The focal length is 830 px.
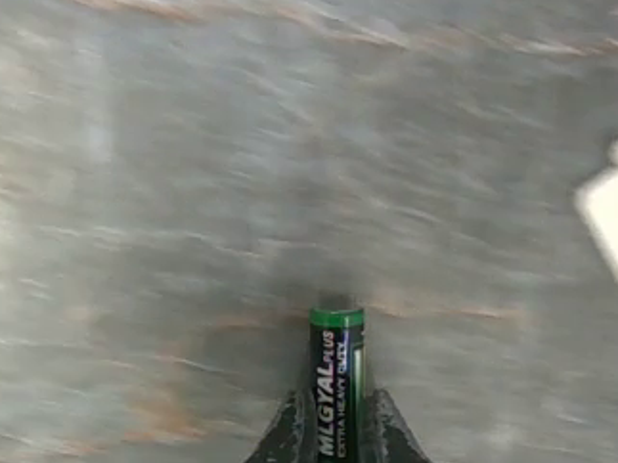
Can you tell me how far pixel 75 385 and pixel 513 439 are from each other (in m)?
0.083

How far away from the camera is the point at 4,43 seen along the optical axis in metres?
0.138

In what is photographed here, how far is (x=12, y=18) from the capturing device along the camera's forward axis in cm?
13.8

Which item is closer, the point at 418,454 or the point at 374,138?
the point at 418,454

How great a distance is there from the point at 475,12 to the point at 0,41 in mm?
78

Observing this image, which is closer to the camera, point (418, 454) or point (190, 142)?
point (418, 454)

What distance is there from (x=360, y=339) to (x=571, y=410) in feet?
0.151

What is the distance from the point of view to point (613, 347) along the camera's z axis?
0.155m

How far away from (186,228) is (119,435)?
1.57 inches

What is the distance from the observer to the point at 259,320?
148mm

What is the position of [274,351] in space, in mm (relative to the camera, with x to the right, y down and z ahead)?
(-6, 22, 150)

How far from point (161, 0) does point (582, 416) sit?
0.354 feet

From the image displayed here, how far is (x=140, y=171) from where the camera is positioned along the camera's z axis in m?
0.143

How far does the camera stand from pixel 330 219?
147 mm

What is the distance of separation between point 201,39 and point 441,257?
0.056 meters

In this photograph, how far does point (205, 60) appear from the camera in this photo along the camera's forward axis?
0.464 ft

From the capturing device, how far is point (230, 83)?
142 millimetres

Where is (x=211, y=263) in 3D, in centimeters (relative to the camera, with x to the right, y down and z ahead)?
(-1.7, 0.6, 14.6)

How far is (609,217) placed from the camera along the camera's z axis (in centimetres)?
15.1

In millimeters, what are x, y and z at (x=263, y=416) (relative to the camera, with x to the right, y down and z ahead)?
(-8, 34, 151)

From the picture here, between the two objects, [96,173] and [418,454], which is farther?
[96,173]
